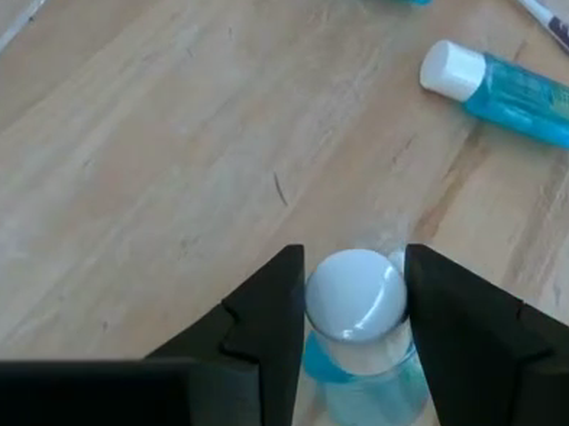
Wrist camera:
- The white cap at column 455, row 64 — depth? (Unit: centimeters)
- 20.6 centimeters or so.
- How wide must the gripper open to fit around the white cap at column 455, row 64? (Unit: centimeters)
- It measures about 2.7 centimeters.
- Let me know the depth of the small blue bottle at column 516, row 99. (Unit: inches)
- It's roughly 8.4 inches from the lens.
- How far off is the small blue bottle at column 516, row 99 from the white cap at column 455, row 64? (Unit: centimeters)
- That's roughly 3.5 centimeters.
